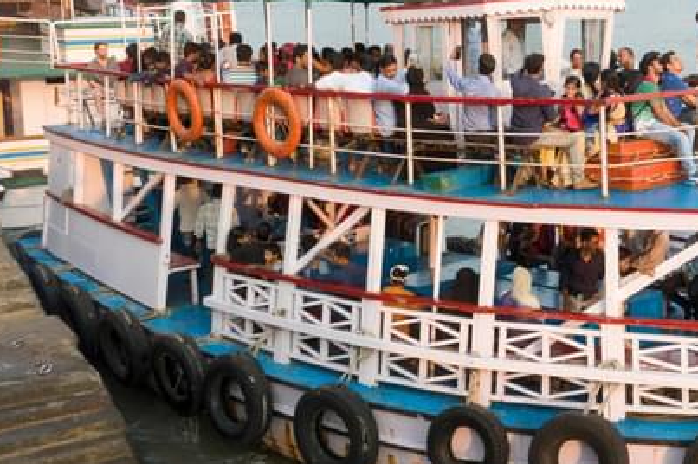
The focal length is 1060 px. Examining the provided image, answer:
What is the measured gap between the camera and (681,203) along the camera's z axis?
26.0ft

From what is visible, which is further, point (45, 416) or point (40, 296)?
point (40, 296)

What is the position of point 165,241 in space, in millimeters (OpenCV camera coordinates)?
(-1927, 94, 11772)

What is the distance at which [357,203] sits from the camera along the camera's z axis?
9551mm

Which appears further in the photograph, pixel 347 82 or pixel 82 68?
pixel 82 68

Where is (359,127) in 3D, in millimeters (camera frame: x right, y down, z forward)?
(105, -972, 9851)

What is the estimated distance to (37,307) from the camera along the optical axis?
40.4ft

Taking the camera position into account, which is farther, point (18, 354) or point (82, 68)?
point (82, 68)

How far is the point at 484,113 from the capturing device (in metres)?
9.44

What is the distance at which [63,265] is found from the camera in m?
14.2

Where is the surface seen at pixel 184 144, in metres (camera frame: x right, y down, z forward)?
(-1.78, -0.97, 12.06)

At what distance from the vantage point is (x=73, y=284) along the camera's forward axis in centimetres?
1321

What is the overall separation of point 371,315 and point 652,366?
2.56m

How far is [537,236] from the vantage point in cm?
1104

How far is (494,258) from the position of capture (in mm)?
8610

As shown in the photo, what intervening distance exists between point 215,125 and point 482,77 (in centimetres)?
316

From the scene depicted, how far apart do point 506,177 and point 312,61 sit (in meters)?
2.98

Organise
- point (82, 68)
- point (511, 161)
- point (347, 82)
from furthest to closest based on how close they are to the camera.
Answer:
point (82, 68), point (347, 82), point (511, 161)

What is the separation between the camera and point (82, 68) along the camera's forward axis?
551 inches

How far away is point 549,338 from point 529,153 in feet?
5.47

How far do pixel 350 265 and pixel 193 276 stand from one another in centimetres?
213

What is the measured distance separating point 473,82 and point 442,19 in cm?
132

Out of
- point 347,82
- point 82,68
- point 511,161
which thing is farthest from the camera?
point 82,68
